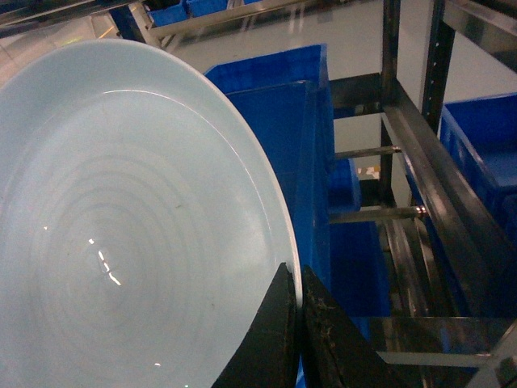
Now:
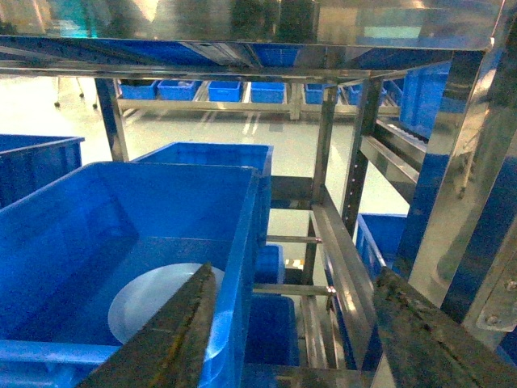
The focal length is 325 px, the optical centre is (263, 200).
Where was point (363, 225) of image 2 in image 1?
[449, 118]
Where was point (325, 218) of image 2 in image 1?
[401, 120]
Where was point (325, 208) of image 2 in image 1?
[400, 108]
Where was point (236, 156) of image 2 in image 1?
[284, 66]
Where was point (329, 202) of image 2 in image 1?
[404, 98]
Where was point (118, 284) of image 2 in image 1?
hidden
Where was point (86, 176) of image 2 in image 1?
hidden
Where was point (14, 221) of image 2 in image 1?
hidden
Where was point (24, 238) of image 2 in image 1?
hidden
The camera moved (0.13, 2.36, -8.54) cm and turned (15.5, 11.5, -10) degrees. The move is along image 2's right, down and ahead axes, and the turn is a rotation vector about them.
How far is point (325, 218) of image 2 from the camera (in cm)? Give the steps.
Same point in image 1: (401, 120)
Lens distortion: small
Corrected for the turn = (401, 120) rotated by (-15.5, -11.5, 10) degrees = (331, 229)
Shift in y = 229 - 218 = 11 px
Pixels from centre = 229 - 200 = 29 px
Depth = (focal length * move down - pixels from centre * move ahead) / shift = (325 * 2.36 - 29 * (-8.54)) / 11 = (767 - (-247.66)) / 11 = 1014.66 / 11 = 92.2 cm
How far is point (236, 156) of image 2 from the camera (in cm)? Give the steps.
Same point in image 1: (284, 66)
Lens distortion: small
Corrected for the turn = (284, 66) rotated by (-15.5, -11.5, 10) degrees = (233, 160)
Shift in y = 160 - 156 = 4 px, too small to triangulate
Estimated depth ≈ 108.2 cm
